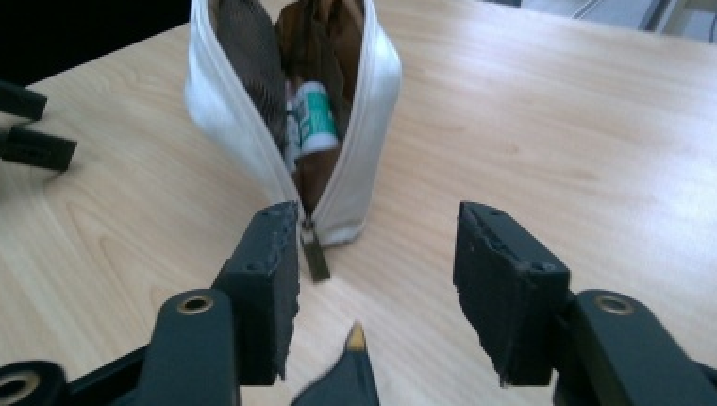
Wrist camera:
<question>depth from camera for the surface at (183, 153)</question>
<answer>Around 29.7 centimeters.</answer>
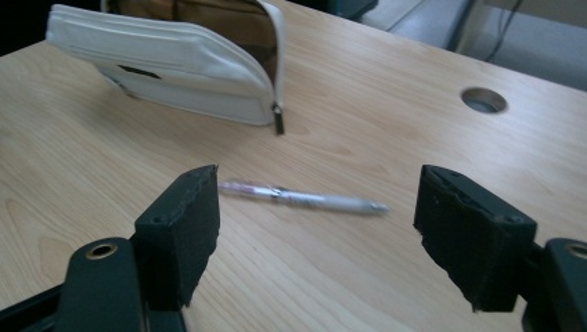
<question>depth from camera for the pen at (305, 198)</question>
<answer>Around 25.5 centimeters.</answer>
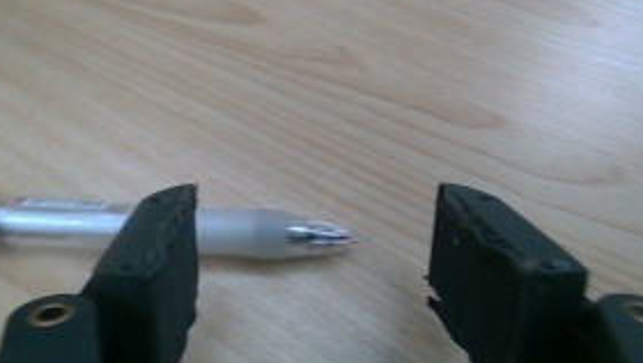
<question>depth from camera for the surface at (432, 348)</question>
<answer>Around 11.2 centimeters.</answer>
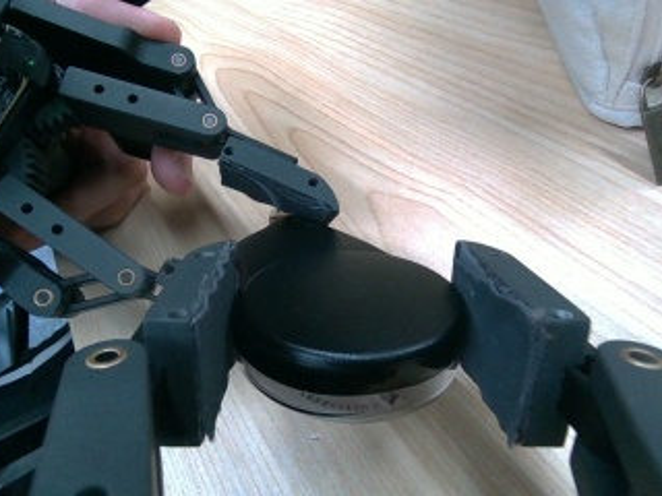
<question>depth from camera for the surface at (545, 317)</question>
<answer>Around 6.7 centimeters.</answer>
